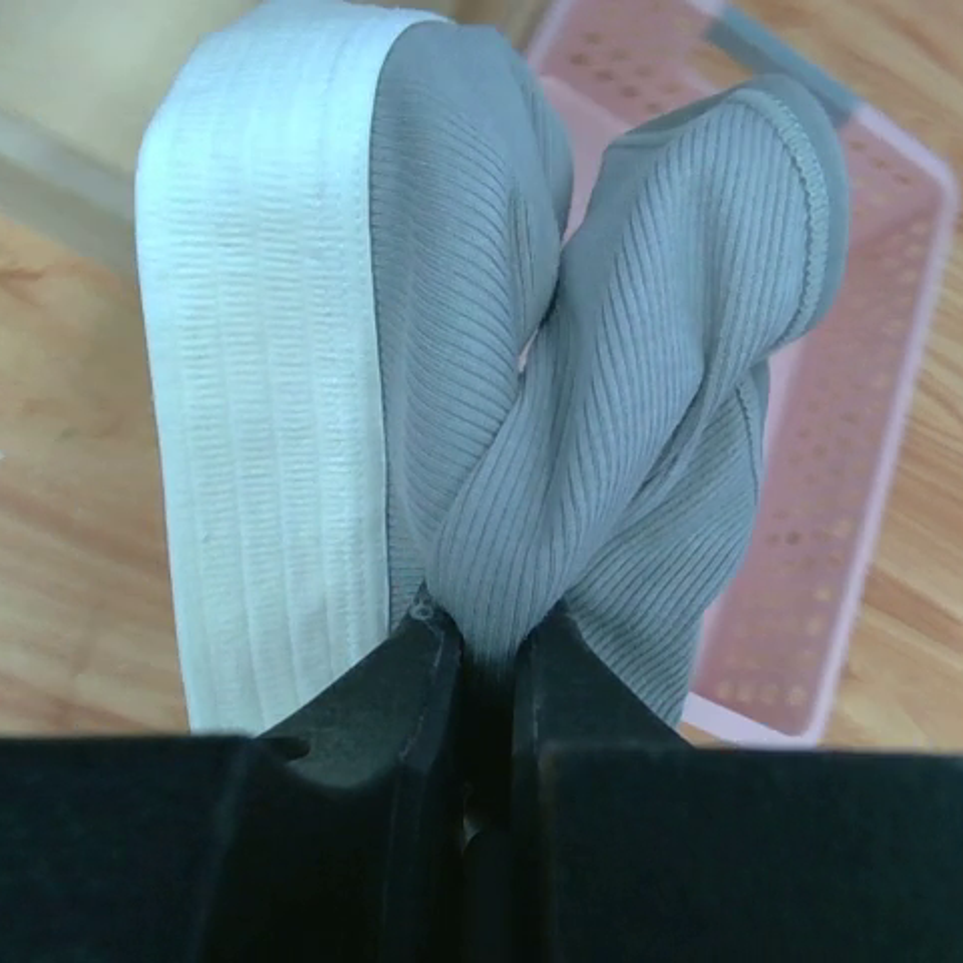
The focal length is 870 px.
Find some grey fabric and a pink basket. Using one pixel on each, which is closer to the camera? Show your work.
Grey fabric: at (576, 466), depth ≈ 10.8 cm
Pink basket: at (622, 55), depth ≈ 41.2 cm
Comparison: 10.8 < 41.2
Closer to the camera: grey fabric
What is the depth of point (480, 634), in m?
0.109
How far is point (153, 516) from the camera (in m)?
0.332
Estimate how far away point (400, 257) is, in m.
0.115
